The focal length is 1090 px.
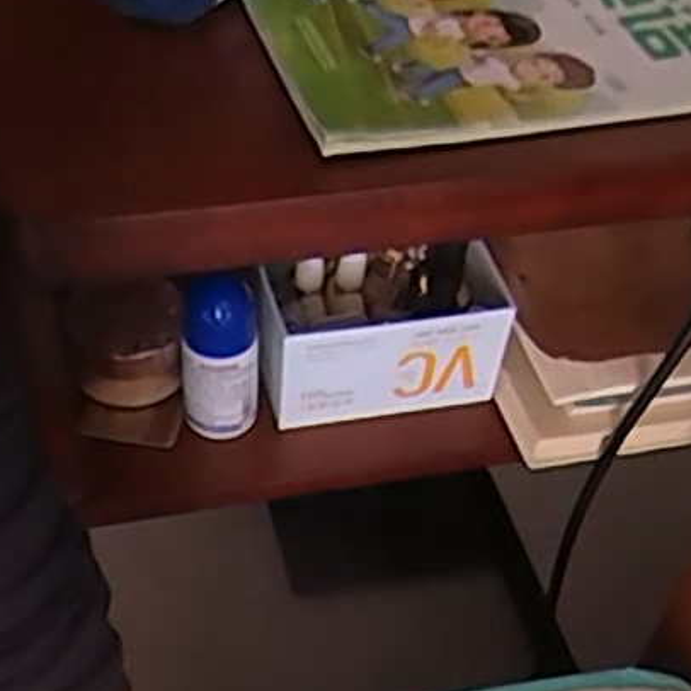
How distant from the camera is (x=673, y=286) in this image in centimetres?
61.3

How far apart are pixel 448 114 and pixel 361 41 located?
0.069 metres

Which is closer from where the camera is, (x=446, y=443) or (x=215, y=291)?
(x=215, y=291)

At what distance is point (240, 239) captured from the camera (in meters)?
0.475

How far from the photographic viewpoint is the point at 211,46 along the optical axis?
0.539 m

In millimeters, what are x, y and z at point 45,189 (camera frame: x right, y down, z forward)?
(-118, -60, 430)

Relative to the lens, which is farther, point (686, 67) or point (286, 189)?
point (686, 67)

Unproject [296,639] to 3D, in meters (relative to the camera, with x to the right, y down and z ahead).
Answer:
(-0.062, 0.375, 1.362)

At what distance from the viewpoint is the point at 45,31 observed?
514mm

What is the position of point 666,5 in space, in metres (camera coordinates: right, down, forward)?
(0.157, -0.164, 0.576)

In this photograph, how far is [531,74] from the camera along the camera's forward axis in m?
0.513

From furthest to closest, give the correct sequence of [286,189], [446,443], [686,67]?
[446,443], [686,67], [286,189]

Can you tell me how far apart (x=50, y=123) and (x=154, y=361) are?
0.574 ft

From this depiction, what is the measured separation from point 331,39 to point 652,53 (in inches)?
5.91

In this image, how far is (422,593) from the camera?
1320mm

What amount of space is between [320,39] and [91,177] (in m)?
0.144

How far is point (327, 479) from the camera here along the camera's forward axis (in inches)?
24.64

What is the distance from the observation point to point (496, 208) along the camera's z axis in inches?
18.88

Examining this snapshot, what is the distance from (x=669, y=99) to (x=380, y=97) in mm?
129

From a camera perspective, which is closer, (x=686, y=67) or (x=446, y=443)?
(x=686, y=67)

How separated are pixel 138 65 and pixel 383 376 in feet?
0.669

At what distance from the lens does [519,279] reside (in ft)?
2.069

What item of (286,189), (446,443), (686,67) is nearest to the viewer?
(286,189)
